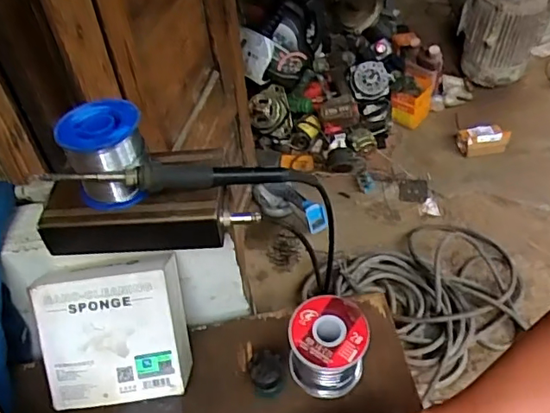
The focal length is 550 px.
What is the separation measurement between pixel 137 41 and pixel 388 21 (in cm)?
72.9

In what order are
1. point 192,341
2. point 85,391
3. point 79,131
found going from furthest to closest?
point 192,341 > point 85,391 > point 79,131

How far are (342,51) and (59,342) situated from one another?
942 mm

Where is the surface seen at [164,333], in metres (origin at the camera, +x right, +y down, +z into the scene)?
(-0.084, 0.097, 0.417)

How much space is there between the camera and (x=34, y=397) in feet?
1.488

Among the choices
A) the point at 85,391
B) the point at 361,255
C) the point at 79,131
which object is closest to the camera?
the point at 79,131

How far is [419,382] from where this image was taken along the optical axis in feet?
3.637

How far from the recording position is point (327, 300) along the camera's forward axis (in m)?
0.434

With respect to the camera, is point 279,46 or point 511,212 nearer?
point 279,46

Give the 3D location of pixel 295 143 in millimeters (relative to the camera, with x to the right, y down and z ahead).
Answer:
(49, -147, 1283)

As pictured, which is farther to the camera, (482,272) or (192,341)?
(482,272)

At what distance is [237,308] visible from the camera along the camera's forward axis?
519 millimetres

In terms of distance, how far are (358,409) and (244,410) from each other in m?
0.094

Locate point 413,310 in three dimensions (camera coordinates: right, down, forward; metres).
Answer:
(0.299, 0.225, 1.182)

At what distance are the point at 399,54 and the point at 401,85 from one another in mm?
75

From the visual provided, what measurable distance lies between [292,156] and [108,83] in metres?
0.680

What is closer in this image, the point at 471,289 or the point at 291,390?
the point at 291,390

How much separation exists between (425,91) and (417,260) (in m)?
0.379

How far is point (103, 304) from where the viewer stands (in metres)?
0.407

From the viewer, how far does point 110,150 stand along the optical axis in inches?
15.01

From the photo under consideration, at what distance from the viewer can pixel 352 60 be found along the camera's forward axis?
3.914ft

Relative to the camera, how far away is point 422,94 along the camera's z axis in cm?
122.8

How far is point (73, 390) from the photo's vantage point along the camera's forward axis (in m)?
0.416
